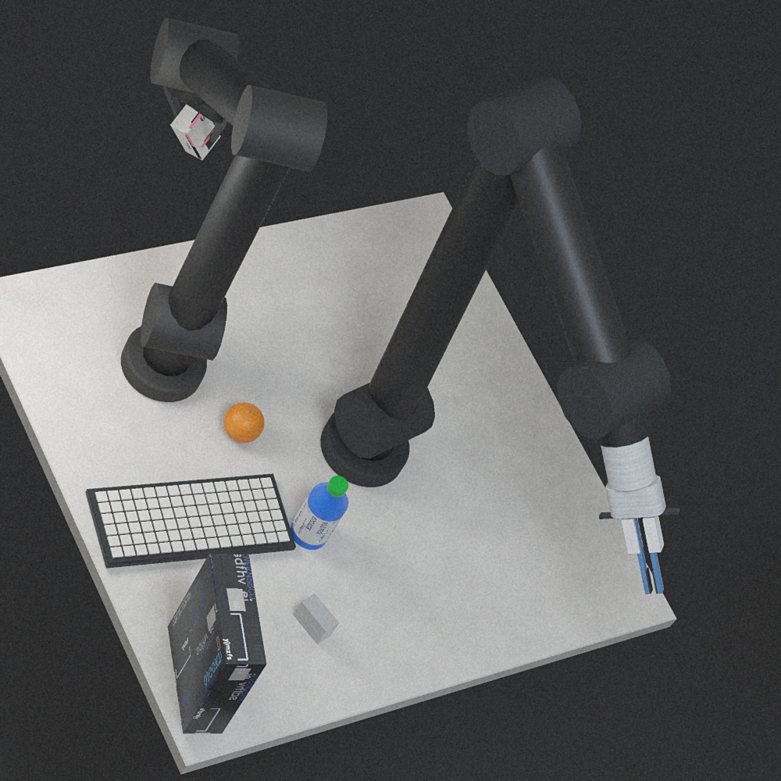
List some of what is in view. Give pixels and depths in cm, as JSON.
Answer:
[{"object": "box", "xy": [194, 132], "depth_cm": 435.3}]

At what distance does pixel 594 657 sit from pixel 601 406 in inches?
66.67

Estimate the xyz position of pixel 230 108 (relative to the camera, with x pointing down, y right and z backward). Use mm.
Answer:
(-394, -225, -3862)

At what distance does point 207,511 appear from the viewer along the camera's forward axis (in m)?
4.127

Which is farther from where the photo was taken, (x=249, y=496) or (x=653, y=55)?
(x=653, y=55)

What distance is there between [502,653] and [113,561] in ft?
2.019

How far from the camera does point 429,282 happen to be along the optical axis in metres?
3.955

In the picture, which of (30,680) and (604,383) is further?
(30,680)

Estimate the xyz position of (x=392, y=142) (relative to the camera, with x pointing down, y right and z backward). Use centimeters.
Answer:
(-52.9, 0.4, -588.1)

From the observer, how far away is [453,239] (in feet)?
12.719

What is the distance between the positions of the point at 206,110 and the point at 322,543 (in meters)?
0.686

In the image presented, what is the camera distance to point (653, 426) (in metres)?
5.690

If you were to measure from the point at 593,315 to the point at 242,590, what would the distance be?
0.623 meters

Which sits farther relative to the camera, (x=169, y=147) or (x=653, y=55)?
(x=653, y=55)

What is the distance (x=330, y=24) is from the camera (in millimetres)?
6012

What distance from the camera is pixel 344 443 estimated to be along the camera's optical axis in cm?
423.4

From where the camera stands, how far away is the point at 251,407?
421.2 centimetres

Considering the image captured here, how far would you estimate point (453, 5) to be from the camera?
20.262 ft
